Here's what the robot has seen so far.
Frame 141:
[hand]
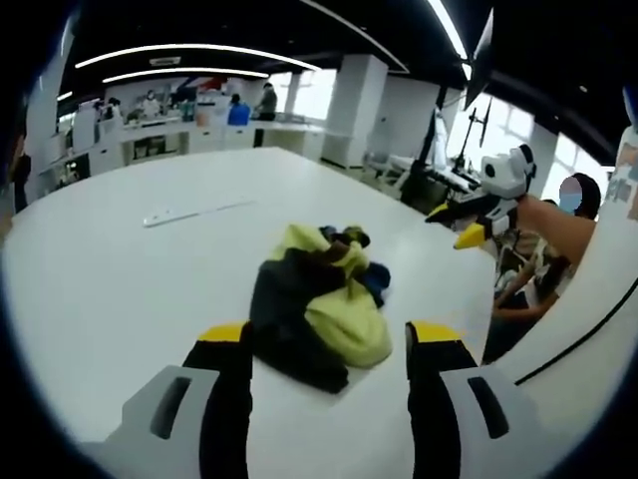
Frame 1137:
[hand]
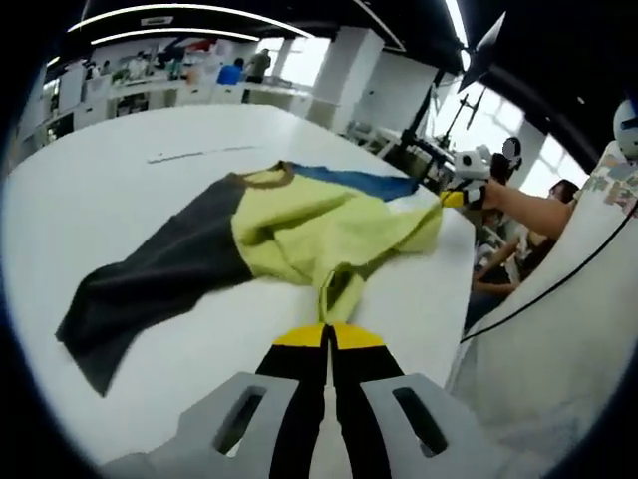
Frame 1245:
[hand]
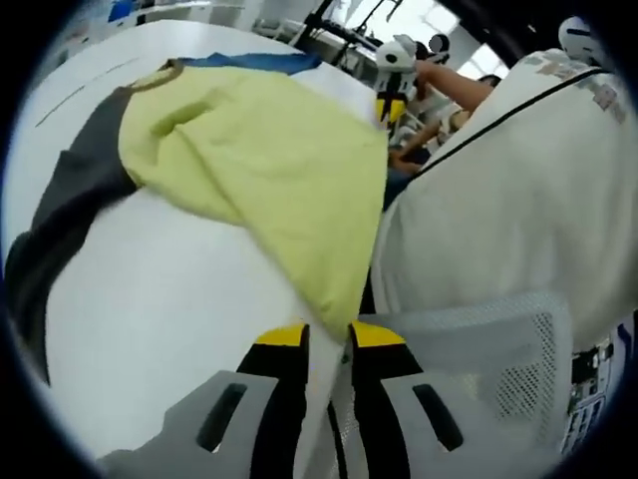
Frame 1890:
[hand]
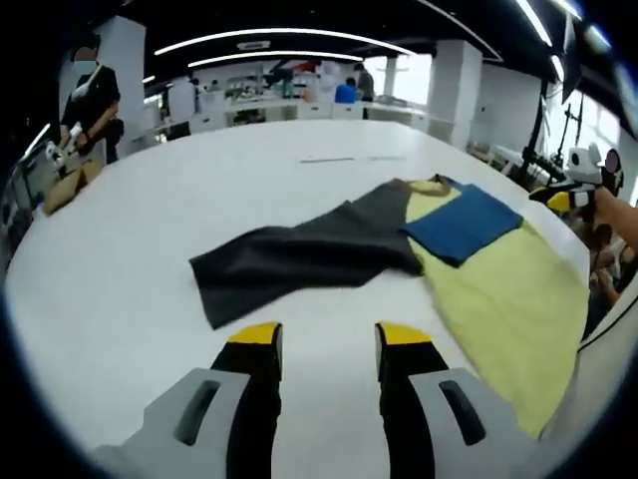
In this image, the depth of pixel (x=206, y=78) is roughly 12.4 ft.
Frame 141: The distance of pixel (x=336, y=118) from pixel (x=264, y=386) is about 15.2 ft.
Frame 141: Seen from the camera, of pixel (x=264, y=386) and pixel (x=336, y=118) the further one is pixel (x=336, y=118).
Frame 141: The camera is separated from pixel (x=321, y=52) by 11.6 ft.
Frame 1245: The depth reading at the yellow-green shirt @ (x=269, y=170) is 0.6 ft.
